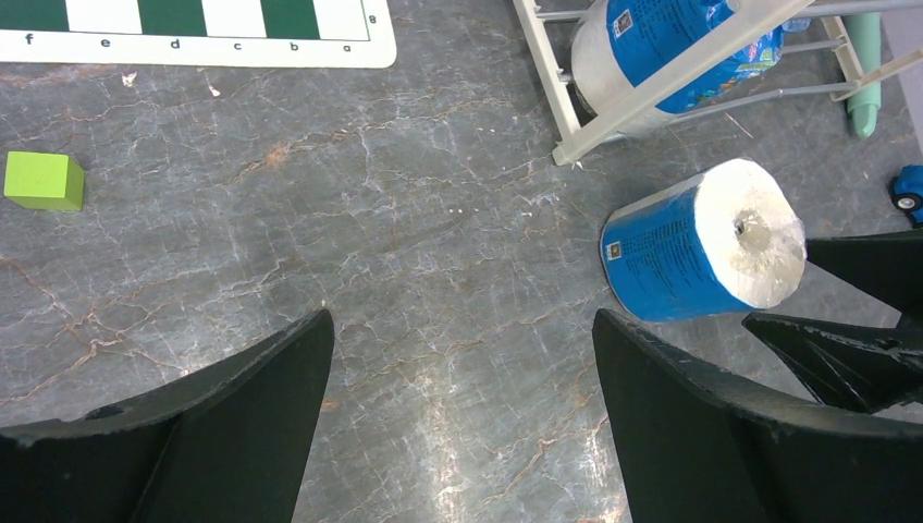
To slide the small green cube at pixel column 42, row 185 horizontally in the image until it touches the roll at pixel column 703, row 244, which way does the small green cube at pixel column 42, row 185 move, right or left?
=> right
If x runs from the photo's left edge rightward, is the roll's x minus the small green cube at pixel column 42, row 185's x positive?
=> yes
